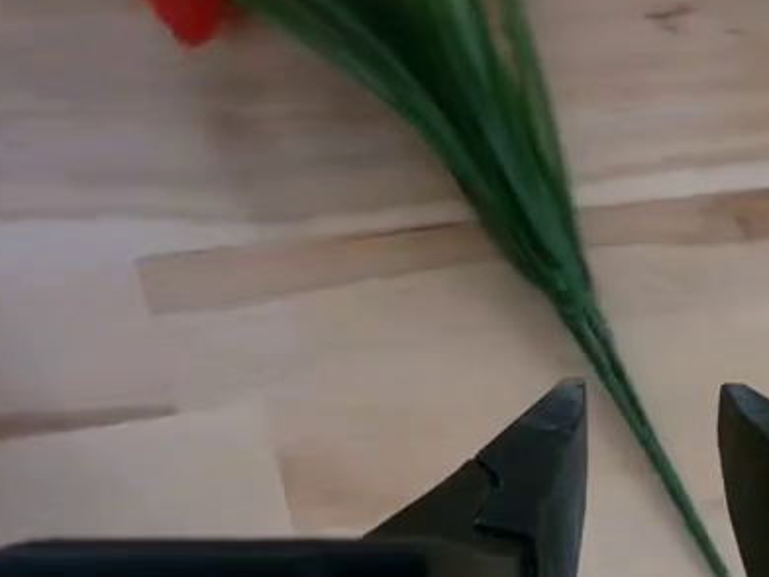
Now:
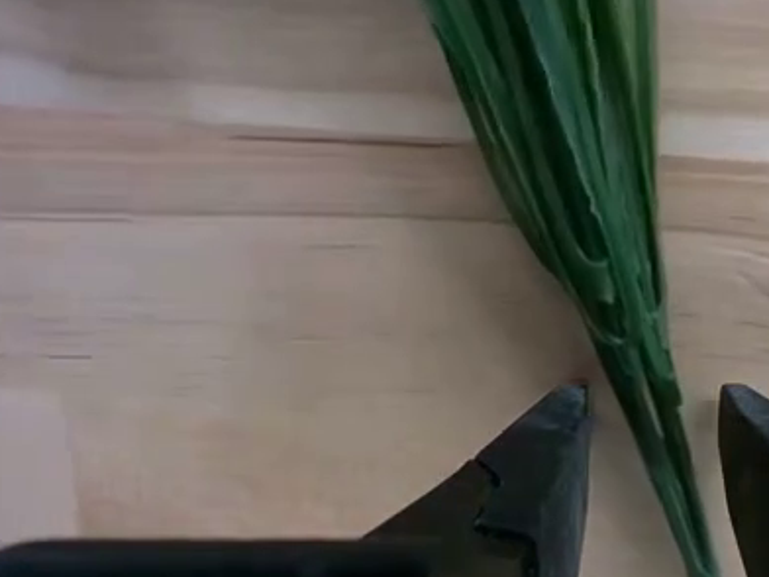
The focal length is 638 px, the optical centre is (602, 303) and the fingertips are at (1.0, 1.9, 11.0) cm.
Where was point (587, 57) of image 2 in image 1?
[532, 168]
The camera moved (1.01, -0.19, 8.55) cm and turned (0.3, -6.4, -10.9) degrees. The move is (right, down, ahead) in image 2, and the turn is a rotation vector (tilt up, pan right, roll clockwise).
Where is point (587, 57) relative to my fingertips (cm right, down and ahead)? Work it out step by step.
Match in image 1: (532, 168)
Lens distortion: small
With the camera's turn undone = (532, 168) rotated by (-0.3, 6.4, 10.9) degrees = (629, 168)
Disparity in y = 168 − 57 = 111 px
Pixels from centre = 168 − 303 = -135 px
Depth = (focal length × move down − pixels from centre × move ahead) ÷ disparity = (638 × (-0.19) − (-135) × 8.55) ÷ 111 = (-121.22 − (-1154.25)) ÷ 111 = 1033.03 ÷ 111 = 9.3 cm
Right of the camera = (x − centre x) × depth ÷ focal length = (587 − 602) × 9.3 ÷ 638 = -0.2 cm
Down from the camera = (y − centre y) × depth ÷ focal length = (57 − 303) × 9.3 ÷ 638 = -3.6 cm
From the fingertips = (right, down, depth) − fingertips = (-0.2, -3.6, 9.3) − (1.0, 1.9, 11.0) = (-1.2, -5.5, -1.7) cm
Between the fingers? no
